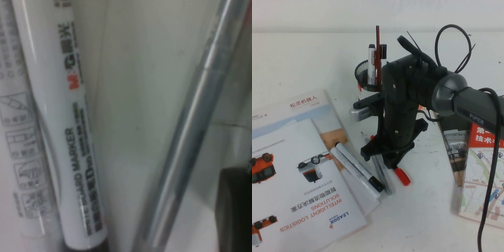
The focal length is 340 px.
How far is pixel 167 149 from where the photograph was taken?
0.12 metres

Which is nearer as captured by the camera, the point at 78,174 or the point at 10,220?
the point at 78,174

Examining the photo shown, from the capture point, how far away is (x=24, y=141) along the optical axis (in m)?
0.10

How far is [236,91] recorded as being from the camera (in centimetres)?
10.8

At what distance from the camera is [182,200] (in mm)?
123

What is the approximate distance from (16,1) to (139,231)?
0.288ft

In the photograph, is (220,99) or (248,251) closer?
(248,251)

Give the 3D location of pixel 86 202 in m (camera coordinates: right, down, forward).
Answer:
(-0.012, 0.024, 0.107)

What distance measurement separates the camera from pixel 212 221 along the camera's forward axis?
126 millimetres

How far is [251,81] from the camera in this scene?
0.11 m

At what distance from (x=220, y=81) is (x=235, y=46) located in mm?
11

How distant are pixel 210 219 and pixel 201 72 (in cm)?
5.5

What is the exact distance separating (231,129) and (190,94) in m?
0.02

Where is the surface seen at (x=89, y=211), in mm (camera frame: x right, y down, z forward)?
(-11, 27, 108)

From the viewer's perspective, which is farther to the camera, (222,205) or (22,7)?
(222,205)

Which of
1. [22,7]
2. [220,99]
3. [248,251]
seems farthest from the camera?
[220,99]

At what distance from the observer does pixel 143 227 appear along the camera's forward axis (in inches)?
4.97

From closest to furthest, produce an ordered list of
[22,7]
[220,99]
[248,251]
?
[248,251] < [22,7] < [220,99]

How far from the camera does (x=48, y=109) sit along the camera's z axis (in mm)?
96

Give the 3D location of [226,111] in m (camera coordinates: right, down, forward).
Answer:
(0.032, -0.005, 0.110)

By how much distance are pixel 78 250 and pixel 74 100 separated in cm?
5.1

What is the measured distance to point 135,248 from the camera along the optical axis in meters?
0.13
